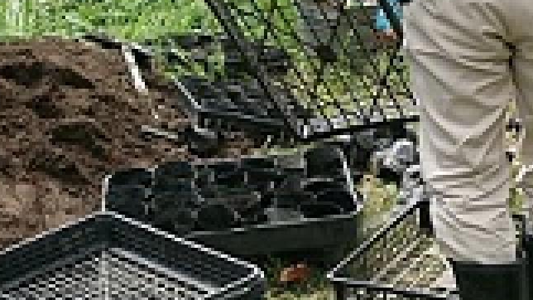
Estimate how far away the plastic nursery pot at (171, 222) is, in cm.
443.0
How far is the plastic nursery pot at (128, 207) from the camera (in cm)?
457.4
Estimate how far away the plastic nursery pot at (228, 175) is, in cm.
484.0
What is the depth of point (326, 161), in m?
4.941
